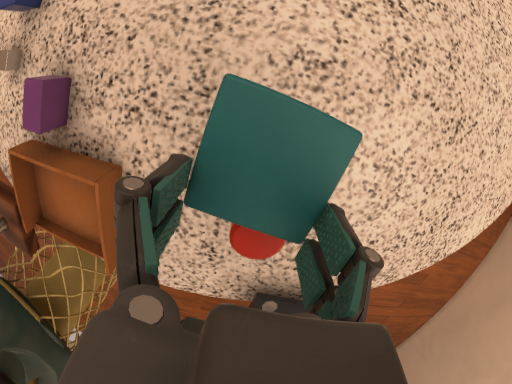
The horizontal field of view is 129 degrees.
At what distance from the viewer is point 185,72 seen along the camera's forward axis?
0.612ft

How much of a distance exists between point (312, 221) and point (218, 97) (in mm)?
93

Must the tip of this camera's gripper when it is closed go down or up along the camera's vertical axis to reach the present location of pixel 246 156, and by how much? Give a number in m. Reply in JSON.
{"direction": "up", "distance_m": 0.038}

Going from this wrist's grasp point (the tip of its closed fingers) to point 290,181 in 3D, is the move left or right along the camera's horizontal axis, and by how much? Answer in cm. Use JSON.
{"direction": "right", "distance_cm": 2.4}

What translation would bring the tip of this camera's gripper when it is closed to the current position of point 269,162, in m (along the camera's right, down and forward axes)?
(0.012, -0.035, -0.011)

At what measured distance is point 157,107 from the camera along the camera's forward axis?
0.201 meters

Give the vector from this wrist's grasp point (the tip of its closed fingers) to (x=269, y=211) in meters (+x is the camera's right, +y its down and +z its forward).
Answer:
(0.013, -0.007, 0.003)

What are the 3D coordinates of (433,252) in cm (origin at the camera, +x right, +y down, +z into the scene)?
(28.9, 9.8, 28.1)

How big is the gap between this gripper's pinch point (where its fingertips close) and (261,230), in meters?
0.014

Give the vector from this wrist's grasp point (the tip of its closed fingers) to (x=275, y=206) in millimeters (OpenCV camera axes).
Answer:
(16, -10, 1)

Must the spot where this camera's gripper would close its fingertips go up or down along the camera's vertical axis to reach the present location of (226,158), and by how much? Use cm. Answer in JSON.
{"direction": "up", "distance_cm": 3.7}

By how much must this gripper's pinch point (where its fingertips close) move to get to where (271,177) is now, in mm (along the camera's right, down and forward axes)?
(13, -27, -7)

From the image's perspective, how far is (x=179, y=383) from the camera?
29mm

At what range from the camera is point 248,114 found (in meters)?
0.113

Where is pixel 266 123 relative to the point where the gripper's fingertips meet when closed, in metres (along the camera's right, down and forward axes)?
(0.010, -0.055, -0.020)

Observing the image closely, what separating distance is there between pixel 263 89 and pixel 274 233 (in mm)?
88

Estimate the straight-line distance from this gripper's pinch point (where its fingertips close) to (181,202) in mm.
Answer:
44

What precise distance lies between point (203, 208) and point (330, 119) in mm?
91

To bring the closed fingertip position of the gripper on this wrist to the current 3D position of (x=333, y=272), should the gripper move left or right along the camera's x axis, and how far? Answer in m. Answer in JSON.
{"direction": "right", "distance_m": 0.044}

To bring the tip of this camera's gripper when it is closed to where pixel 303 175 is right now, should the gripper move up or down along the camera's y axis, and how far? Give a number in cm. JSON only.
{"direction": "up", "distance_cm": 2.8}
